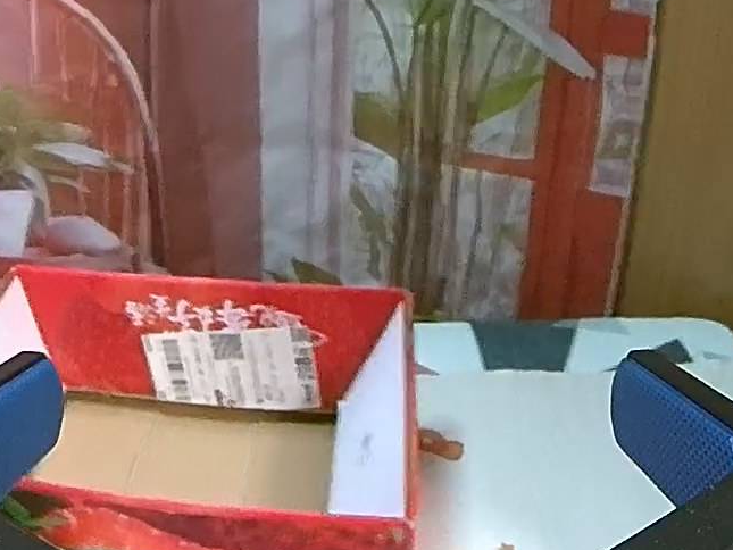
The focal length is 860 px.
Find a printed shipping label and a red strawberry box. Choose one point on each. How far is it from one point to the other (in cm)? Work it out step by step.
Printed shipping label: pixel (252, 366), depth: about 64.4 cm
Red strawberry box: pixel (240, 423), depth: about 65.6 cm
Gap in the image plane: about 5.2 cm
Depth gap = 65.6 - 64.4 = 1.2 cm
Straight-line distance = sqrt(gap in the image plane^2 + depth gap^2) = sqrt(5.2^2 + 1.2^2) = 5.3 cm
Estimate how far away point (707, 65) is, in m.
0.785
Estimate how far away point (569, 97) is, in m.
0.836
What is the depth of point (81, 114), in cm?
87.6
